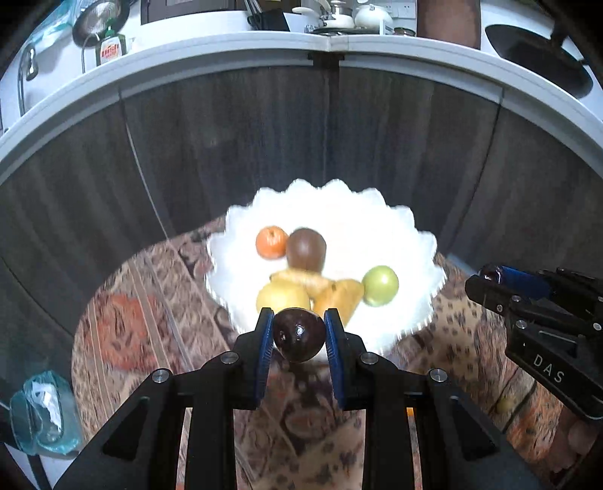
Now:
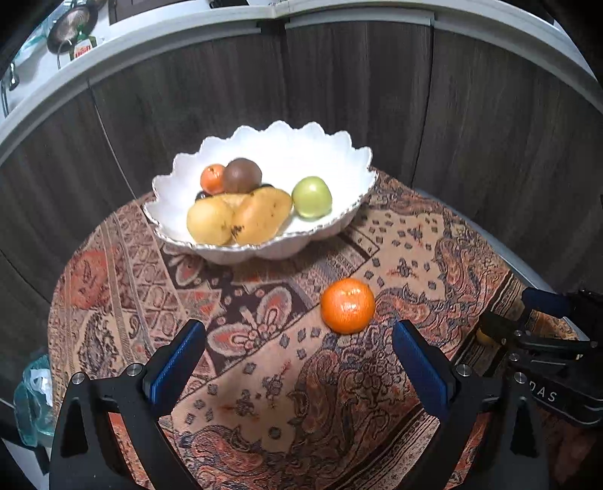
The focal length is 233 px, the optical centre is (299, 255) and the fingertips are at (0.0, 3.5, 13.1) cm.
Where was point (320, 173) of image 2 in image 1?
[386, 256]
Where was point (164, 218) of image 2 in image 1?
[225, 291]
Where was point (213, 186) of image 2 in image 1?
[272, 251]
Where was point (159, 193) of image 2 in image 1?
[215, 258]
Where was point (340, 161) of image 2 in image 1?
[403, 242]
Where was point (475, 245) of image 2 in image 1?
[503, 327]
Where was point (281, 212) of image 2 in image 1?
[356, 302]
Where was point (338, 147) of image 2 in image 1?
[402, 225]
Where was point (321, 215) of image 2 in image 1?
[387, 301]
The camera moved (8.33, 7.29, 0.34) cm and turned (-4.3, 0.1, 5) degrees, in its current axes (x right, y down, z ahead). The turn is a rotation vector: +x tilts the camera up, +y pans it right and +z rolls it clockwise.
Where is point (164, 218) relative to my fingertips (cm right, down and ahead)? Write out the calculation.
In image 1: (225, 291)
Lens distortion: too large to triangulate
Depth ~ 23.4 cm
Right of the camera ~ -15.6 cm
Down from the camera ~ -4.3 cm
Offset = (right, down, depth) - fingertips = (-15.6, -4.3, 23.4) - (0.0, 3.5, 13.1) = (-15.6, -7.8, 10.3) cm
Between the fingers? no
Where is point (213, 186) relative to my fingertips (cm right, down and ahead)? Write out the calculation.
In image 1: (272, 251)
Lens distortion: too large to triangulate
Depth ~ 30.4 cm
Right of the camera ~ -12.1 cm
Down from the camera ~ -9.7 cm
Offset = (right, down, depth) - fingertips = (-12.1, -9.7, 30.4) - (0.0, 3.5, 13.1) = (-12.1, -13.2, 17.3) cm
Between the fingers? no
